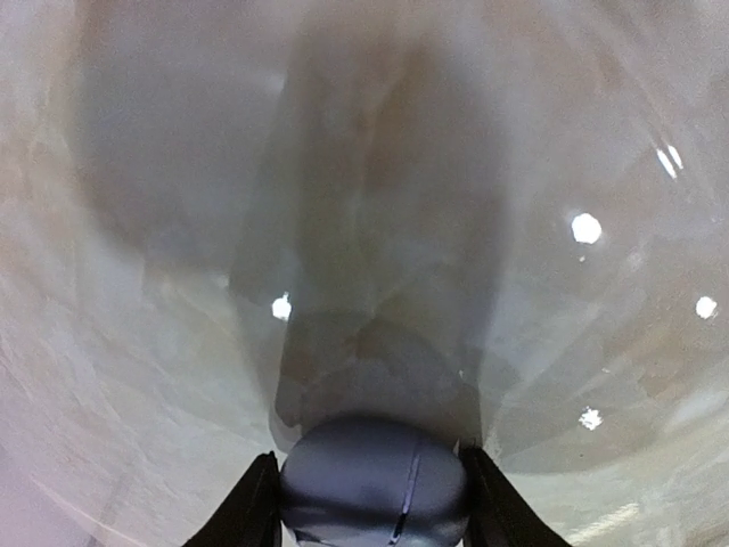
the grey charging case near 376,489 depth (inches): 2.6
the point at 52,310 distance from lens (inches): 3.3
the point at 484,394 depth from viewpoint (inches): 3.1
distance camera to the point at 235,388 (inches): 3.4
